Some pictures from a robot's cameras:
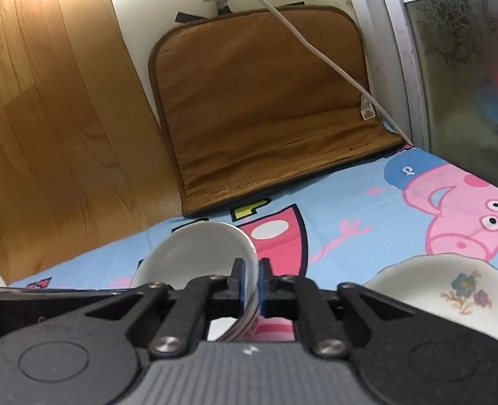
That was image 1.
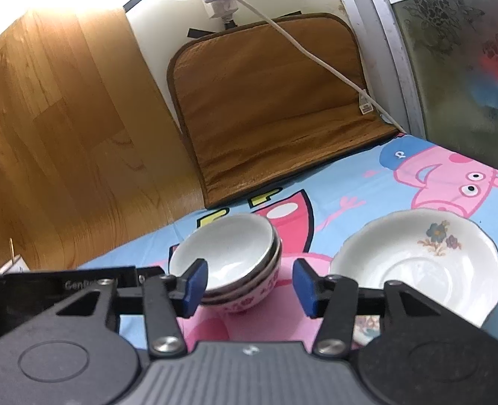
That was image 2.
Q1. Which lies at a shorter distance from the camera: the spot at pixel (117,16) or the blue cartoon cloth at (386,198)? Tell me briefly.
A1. The blue cartoon cloth at (386,198) is closest.

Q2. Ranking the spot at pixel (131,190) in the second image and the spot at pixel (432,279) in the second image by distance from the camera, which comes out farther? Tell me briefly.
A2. It's the spot at pixel (131,190) in the second image.

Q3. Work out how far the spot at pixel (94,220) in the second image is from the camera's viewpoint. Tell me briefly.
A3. Somewhere near 518 mm.

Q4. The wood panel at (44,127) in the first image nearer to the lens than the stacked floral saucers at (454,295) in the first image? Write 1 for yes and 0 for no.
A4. 0

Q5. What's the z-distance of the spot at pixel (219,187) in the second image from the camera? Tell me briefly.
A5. Depth: 501 mm.

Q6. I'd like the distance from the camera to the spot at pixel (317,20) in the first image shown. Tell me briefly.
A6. Approximately 387 mm.

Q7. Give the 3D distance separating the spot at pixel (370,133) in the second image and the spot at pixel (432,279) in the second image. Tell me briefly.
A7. Around 327 mm.

